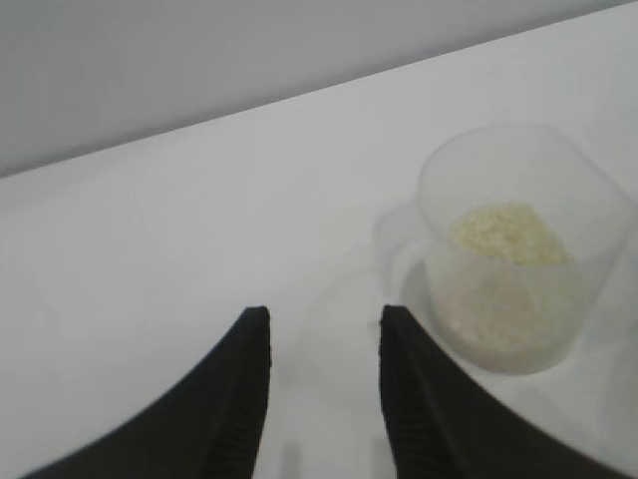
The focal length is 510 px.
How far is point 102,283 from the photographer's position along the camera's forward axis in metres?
0.28

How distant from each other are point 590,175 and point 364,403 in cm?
17.1

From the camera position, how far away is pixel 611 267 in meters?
0.23

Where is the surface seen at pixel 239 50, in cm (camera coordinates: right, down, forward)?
(-6.1, -12.5, 36.8)

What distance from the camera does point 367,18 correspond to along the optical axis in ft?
1.25

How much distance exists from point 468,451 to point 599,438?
0.492 feet

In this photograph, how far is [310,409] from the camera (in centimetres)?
21.0

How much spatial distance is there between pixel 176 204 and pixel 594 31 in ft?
1.06

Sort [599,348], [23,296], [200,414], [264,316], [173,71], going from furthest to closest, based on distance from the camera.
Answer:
1. [173,71]
2. [23,296]
3. [599,348]
4. [264,316]
5. [200,414]

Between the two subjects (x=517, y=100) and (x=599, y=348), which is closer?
(x=599, y=348)

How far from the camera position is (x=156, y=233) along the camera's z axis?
0.30 metres

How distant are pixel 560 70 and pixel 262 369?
33.2 cm

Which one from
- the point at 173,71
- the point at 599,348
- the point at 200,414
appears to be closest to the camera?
the point at 200,414

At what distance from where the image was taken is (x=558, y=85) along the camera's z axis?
1.125 ft

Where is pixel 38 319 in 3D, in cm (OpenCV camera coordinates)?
(-14.7, 4.8, 26.6)

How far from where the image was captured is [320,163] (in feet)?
1.06

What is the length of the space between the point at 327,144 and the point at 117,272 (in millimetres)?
150

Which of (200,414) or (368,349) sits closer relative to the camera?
(200,414)

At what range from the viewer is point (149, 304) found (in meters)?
0.26

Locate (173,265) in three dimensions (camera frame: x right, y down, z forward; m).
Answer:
(-0.082, 0.022, 0.279)

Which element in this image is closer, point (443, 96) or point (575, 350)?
point (575, 350)

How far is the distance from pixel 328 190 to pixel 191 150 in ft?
0.36

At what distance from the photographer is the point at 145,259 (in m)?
0.28
